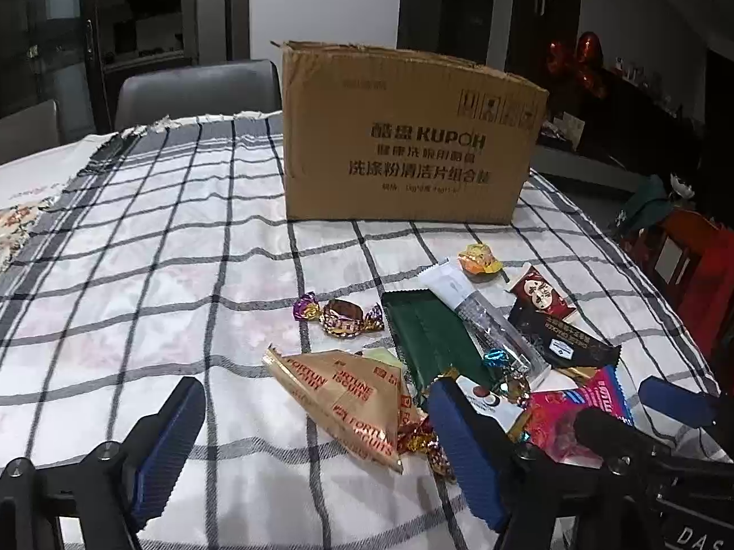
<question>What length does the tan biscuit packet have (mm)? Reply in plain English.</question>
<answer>Along its longest axis, the tan biscuit packet measures 55 mm.</answer>
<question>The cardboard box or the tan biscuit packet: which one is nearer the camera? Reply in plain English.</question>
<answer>Of the cardboard box and the tan biscuit packet, nearest the camera position is the tan biscuit packet.</answer>
